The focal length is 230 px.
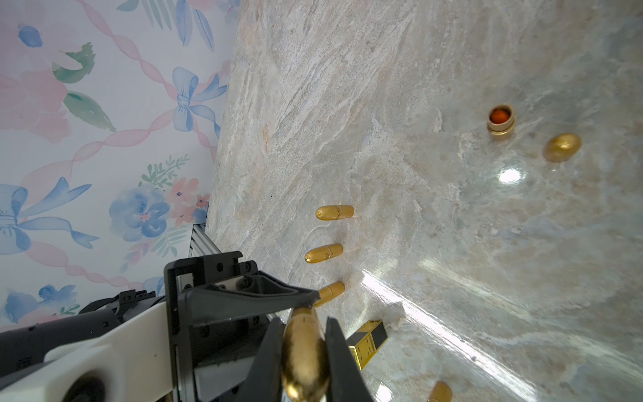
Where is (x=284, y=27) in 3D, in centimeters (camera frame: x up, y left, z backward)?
(30.6, 4.3, -42.6)

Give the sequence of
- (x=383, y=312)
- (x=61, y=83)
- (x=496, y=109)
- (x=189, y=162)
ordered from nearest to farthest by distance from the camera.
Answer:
(x=496, y=109) < (x=383, y=312) < (x=61, y=83) < (x=189, y=162)

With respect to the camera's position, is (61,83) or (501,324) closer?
(501,324)

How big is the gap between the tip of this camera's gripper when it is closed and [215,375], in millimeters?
81

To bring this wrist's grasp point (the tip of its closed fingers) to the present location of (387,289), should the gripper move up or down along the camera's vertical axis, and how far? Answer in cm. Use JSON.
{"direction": "down", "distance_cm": 5.9}

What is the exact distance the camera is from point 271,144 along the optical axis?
18.04 inches

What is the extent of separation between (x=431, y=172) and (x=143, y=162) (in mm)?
635

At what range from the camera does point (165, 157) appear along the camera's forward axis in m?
0.596

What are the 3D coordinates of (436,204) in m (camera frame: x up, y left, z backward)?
(-0.003, -0.150, -0.260)

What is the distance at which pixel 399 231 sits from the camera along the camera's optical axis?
288 millimetres

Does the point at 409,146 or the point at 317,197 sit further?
the point at 317,197

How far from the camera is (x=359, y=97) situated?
1.064ft

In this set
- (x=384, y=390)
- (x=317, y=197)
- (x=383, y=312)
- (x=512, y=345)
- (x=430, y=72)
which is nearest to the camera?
(x=384, y=390)

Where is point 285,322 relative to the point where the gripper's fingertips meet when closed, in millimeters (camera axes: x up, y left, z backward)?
(-103, 31, -211)

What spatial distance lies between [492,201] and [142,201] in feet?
2.370

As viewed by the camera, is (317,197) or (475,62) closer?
(475,62)

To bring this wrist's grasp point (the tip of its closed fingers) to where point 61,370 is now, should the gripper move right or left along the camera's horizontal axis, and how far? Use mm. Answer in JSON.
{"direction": "left", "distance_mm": 97}

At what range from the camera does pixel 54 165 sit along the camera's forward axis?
0.454 metres

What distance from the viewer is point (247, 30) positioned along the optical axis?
1.672 ft

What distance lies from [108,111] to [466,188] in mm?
670

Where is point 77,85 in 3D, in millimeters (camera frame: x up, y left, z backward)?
(211, 450, -438)

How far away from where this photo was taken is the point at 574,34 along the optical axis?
0.191 m

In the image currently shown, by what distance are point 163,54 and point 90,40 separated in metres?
0.125

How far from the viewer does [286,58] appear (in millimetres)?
423

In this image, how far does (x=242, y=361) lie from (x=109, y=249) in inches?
25.52

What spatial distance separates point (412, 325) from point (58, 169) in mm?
696

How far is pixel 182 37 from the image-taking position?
53.2 cm
